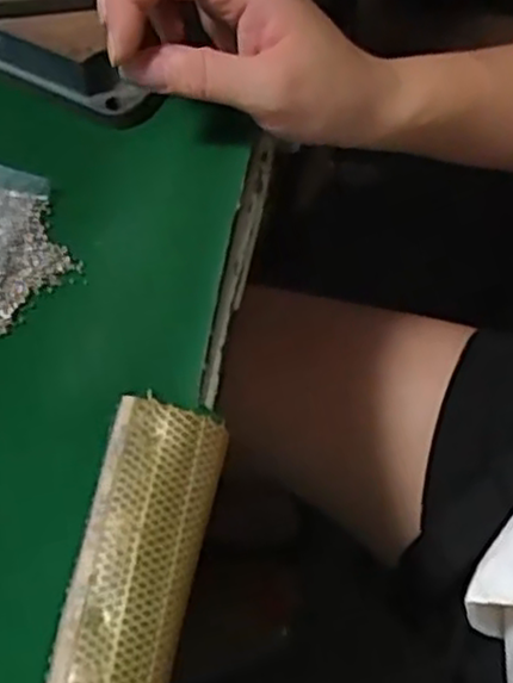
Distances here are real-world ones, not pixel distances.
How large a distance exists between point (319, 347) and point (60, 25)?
0.749ft

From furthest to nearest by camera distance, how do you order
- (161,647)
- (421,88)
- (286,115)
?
(421,88) > (286,115) > (161,647)

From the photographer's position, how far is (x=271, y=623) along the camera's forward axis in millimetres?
947

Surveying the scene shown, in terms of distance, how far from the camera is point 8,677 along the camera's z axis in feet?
0.889

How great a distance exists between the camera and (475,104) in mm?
373

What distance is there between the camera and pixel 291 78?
0.311 metres

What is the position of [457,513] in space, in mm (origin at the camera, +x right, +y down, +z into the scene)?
(111, 94, 474)

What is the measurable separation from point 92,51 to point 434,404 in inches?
10.91

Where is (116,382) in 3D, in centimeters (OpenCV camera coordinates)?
(-5.4, 1.5, 31.8)

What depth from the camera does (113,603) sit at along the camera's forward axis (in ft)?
0.913

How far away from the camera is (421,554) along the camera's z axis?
50.8 centimetres

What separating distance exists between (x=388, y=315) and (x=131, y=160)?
0.714ft

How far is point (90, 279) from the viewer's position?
340mm

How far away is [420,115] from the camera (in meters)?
0.361

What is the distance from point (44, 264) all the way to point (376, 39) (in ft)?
2.292

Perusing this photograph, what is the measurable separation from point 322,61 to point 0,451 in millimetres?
194

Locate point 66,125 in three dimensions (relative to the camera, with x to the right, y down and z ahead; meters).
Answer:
(-0.088, -0.100, 0.374)

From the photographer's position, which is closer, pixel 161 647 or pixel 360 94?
pixel 161 647

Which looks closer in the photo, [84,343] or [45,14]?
[84,343]

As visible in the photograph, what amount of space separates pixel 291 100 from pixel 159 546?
17.1 centimetres

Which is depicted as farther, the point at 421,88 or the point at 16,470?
the point at 421,88

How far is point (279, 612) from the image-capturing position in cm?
95.0

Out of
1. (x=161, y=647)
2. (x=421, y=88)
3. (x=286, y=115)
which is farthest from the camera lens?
(x=421, y=88)
